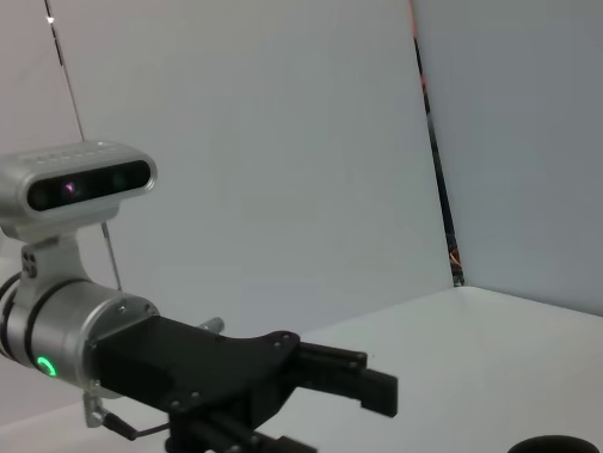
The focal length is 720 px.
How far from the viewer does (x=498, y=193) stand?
2.680 feet

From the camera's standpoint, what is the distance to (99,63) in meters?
0.743

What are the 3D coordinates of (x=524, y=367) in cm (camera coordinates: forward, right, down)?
(61.5, 19.1, 12.1)

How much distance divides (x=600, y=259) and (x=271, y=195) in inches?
13.96

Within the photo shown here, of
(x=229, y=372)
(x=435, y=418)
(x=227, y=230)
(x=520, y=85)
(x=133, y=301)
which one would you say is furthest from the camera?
(x=227, y=230)

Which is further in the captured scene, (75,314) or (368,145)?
(368,145)

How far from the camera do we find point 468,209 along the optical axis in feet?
2.886

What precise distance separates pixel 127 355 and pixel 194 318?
450mm

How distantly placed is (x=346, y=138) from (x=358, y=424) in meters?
0.384

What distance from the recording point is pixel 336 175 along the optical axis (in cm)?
85.0

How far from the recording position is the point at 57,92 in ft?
2.398

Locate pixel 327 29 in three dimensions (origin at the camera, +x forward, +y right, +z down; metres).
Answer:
(0.826, 0.030, -0.225)

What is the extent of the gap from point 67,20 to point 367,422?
48.2cm

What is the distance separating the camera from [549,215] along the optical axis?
0.747 m

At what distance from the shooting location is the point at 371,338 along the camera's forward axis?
779 mm

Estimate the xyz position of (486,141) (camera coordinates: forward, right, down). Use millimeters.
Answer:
(813, 209, -96)

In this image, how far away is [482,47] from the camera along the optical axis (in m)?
0.774

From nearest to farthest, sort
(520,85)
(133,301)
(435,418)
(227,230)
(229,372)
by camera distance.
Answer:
(229,372)
(133,301)
(435,418)
(520,85)
(227,230)

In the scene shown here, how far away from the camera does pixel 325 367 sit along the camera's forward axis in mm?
379

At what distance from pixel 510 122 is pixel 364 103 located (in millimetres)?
175

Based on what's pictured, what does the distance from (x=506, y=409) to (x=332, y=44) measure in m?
0.466

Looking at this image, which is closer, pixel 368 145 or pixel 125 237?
pixel 125 237

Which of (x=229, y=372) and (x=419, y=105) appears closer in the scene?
(x=229, y=372)
